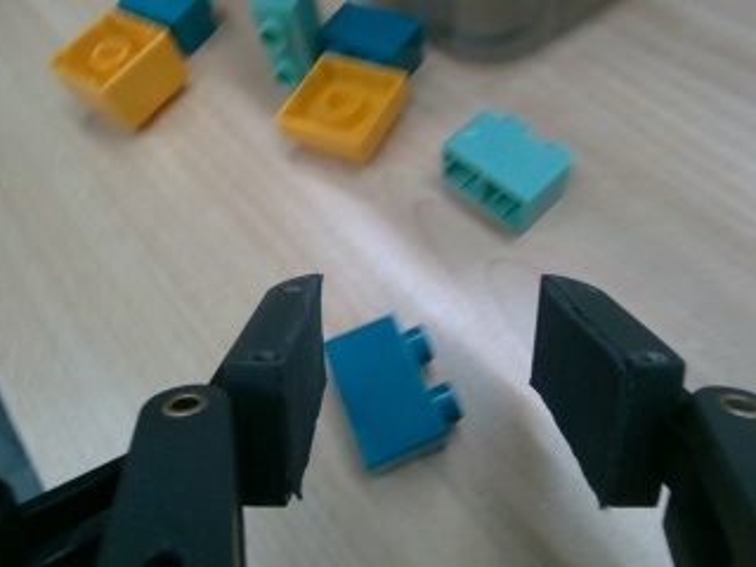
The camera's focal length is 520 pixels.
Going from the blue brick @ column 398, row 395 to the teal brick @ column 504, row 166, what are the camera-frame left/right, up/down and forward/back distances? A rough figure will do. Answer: right: 3 cm, up: 6 cm, forward: 2 cm
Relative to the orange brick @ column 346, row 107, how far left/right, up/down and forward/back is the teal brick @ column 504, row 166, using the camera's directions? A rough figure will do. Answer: right: 5 cm, down: 3 cm, back: 3 cm
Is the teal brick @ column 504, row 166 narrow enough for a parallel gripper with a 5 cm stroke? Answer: yes
